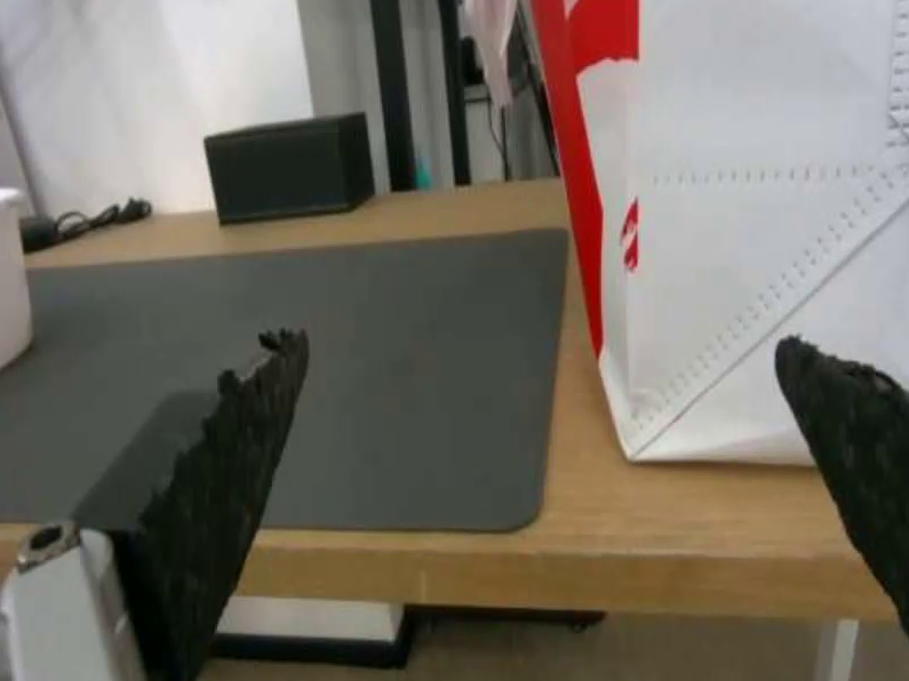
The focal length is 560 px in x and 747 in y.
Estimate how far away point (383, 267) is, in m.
0.566
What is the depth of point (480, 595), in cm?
23.9
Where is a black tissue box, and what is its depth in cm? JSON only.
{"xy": [295, 168], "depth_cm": 78.2}
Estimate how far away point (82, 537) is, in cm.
7.2
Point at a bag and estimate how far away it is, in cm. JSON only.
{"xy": [798, 119], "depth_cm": 20.2}
